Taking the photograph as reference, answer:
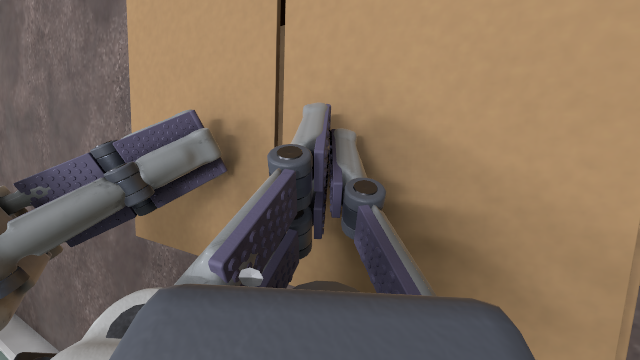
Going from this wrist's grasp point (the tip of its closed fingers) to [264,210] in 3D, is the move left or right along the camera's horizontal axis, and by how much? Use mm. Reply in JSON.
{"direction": "left", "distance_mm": 18}

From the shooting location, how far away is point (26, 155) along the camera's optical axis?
1017 millimetres

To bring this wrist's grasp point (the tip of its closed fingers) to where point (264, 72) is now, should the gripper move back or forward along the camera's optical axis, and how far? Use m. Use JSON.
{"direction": "forward", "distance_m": 0.043}

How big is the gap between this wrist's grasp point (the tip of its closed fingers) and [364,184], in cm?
3.8

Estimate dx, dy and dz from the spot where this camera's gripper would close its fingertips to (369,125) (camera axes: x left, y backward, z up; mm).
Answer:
(-22, -13, 19)

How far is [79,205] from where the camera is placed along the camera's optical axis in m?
0.12

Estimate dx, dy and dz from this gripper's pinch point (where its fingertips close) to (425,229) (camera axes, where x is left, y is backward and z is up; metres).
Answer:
(-0.048, -0.005, -0.035)

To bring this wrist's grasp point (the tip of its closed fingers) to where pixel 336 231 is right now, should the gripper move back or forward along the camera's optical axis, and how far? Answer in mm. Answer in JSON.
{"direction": "forward", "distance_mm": 28}

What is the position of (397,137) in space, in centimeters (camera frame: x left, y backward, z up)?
(-4.0, -13.9, 2.2)

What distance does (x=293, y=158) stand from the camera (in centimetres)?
8.7

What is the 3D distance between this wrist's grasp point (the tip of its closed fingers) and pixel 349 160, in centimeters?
2.1

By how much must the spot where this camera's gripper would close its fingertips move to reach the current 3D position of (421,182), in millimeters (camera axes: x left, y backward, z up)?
(-46, -4, -11)

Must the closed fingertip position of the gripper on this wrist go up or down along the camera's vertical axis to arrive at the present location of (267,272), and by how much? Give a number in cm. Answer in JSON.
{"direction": "down", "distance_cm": 3.8}

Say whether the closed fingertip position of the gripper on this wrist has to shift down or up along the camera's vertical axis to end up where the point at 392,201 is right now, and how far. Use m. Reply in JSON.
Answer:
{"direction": "down", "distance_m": 0.021}

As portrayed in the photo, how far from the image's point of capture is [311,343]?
1.9cm

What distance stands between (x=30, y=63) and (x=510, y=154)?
1.40 metres

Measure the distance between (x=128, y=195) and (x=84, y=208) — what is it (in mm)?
19

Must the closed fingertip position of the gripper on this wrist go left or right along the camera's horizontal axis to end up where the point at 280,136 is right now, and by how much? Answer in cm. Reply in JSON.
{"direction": "left", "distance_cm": 3.0}

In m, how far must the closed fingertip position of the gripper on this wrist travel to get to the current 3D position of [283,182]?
0.06

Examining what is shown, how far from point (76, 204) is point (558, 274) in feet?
0.70
